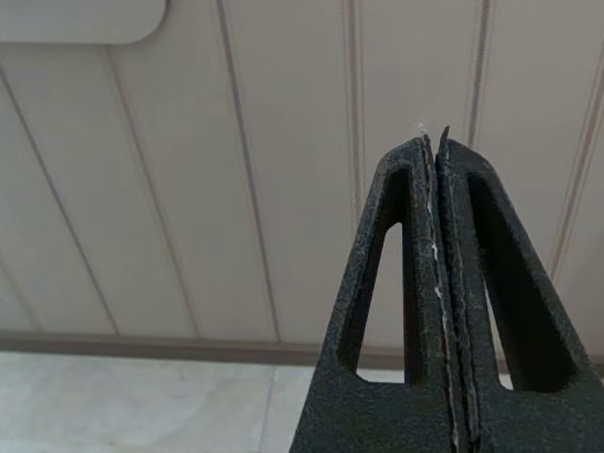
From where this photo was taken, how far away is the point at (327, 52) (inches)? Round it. approximately 24 inches
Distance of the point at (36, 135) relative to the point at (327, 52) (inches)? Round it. approximately 13 inches
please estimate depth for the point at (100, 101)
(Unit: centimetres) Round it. approximately 70 centimetres
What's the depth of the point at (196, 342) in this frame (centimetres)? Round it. approximately 106 centimetres
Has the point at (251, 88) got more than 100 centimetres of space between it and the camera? no
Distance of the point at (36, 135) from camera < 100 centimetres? yes
